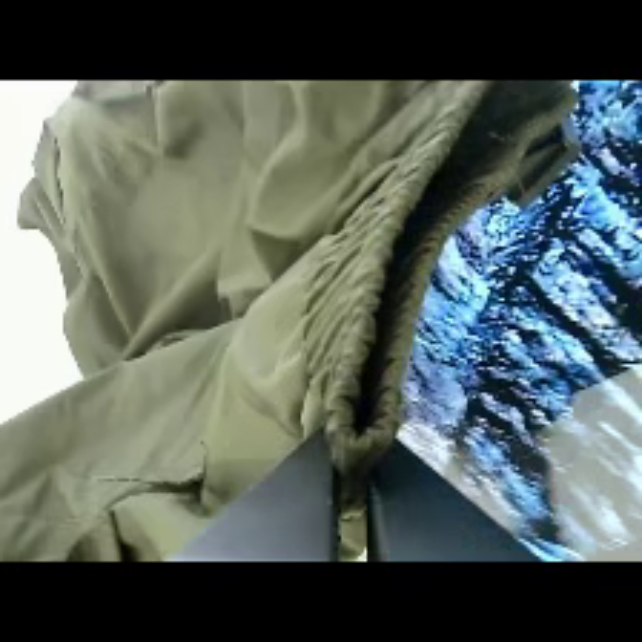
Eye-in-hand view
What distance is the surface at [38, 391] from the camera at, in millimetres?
Close to 660 mm.

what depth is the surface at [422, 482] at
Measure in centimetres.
I'd estimate 12.3 cm.

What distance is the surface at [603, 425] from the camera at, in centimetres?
31.4 cm or so.

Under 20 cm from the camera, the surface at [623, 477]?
nope

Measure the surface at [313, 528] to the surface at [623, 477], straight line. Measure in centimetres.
About 26.0 cm.

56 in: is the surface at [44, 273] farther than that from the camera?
nope

